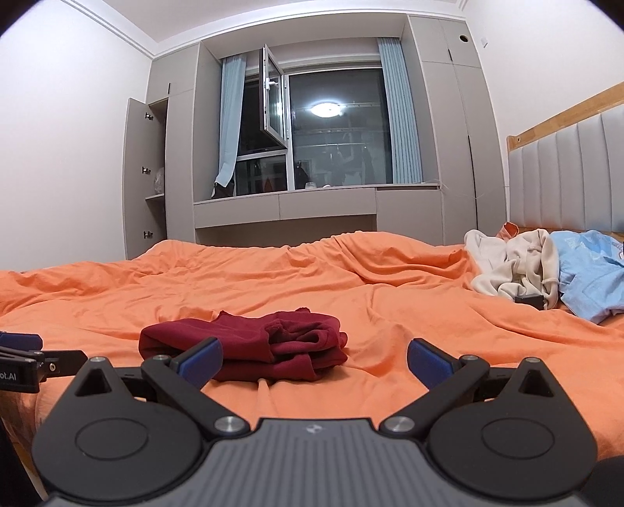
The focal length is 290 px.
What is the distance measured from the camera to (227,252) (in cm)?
139.6

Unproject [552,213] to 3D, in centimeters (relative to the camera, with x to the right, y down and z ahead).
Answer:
(104.4, -25.0, 93.4)

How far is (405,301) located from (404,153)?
206.0cm

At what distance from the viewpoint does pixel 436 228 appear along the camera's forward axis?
1.886m

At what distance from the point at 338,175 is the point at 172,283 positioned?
2.125 m

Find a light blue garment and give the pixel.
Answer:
(593,273)

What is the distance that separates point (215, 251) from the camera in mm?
1434

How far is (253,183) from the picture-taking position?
2.786 meters

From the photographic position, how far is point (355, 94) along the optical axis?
2.586 metres

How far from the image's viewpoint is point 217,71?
225.6cm

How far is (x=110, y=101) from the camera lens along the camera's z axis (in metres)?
1.578

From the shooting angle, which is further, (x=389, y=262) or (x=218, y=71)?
(x=218, y=71)

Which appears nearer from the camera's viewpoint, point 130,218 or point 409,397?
point 409,397

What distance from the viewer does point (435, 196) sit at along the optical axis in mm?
1855

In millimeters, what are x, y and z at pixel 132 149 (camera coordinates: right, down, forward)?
(-1544, -1023, 1926)

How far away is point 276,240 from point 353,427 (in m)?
2.171

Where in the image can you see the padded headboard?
[566,176]

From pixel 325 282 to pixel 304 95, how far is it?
99.61 inches

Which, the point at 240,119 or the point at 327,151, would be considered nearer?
the point at 240,119
